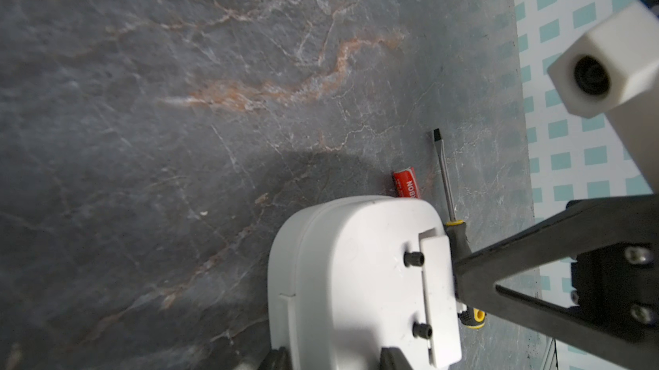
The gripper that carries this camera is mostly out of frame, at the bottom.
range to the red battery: 17 centimetres
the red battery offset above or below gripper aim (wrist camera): 3 centimetres up
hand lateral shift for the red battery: 5 centimetres right
